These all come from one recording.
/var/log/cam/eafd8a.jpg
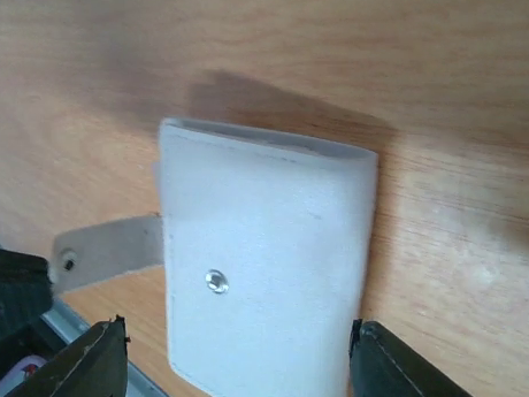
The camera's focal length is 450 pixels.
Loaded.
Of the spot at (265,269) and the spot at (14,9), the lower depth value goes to the spot at (265,269).
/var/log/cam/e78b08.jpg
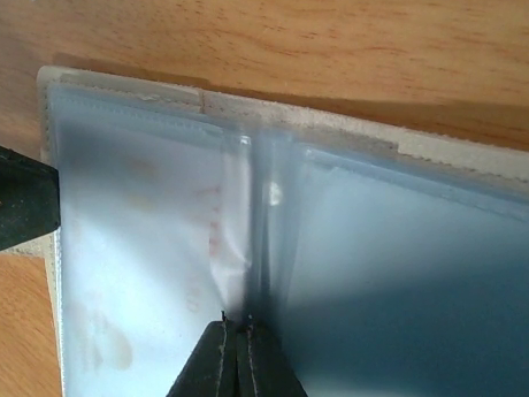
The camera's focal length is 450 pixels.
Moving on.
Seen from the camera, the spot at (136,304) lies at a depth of 110 millimetres.
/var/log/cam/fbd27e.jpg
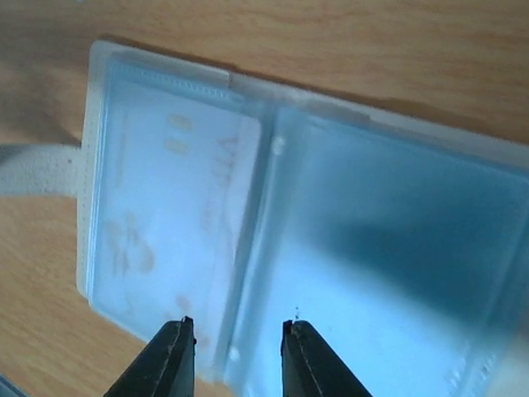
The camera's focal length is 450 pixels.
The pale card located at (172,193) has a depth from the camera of 142 millimetres.
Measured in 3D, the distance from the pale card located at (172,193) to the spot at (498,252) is 91 millimetres.
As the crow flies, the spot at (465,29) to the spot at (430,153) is 28 millimetres.
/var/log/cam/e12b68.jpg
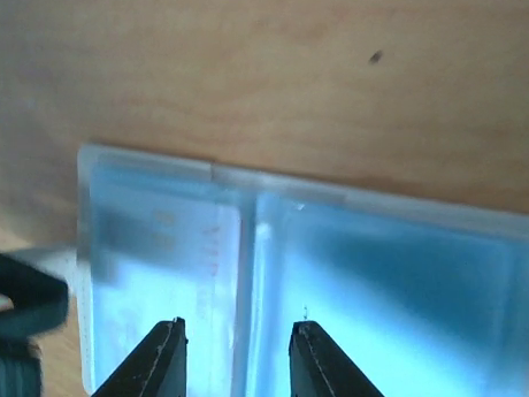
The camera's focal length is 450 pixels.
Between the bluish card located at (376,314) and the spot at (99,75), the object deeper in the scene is the spot at (99,75).
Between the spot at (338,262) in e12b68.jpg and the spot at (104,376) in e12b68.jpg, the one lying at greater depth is the spot at (104,376) in e12b68.jpg.
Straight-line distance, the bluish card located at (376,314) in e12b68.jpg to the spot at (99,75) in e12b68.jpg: 120 millimetres.
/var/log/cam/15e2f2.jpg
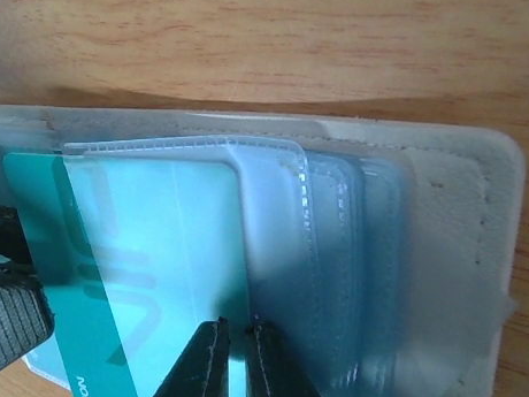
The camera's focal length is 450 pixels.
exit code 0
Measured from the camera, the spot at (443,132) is 66 millimetres away.
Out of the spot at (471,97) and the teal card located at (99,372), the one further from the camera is the teal card located at (99,372).
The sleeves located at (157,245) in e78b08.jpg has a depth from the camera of 101 millimetres.
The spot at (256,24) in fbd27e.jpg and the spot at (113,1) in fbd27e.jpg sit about 57 millimetres from each other.
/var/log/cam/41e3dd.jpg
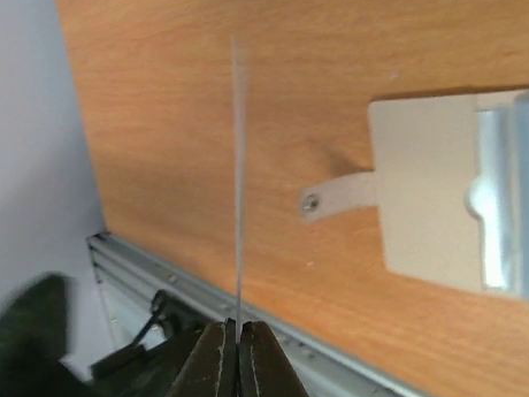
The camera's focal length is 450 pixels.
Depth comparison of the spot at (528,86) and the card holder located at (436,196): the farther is the card holder located at (436,196).
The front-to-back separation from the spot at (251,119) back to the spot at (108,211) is 268 millimetres.
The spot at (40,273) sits 648 millimetres from the camera.
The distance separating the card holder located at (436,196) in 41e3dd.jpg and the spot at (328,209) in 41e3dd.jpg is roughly 60 millimetres.
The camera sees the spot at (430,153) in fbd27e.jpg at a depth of 109 millimetres.
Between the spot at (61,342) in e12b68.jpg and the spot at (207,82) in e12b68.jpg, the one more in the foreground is the spot at (207,82) in e12b68.jpg.
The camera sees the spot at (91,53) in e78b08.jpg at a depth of 111 millimetres.
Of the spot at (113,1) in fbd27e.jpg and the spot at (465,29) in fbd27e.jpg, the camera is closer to the spot at (465,29) in fbd27e.jpg.
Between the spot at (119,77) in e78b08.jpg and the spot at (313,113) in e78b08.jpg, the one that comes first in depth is the spot at (313,113) in e78b08.jpg.
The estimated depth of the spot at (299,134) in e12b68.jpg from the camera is 125 millimetres.
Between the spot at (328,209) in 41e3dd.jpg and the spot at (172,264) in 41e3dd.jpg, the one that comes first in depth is the spot at (328,209) in 41e3dd.jpg.
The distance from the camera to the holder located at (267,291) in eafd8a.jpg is 147 millimetres.
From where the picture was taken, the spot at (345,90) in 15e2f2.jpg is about 70 millimetres away.
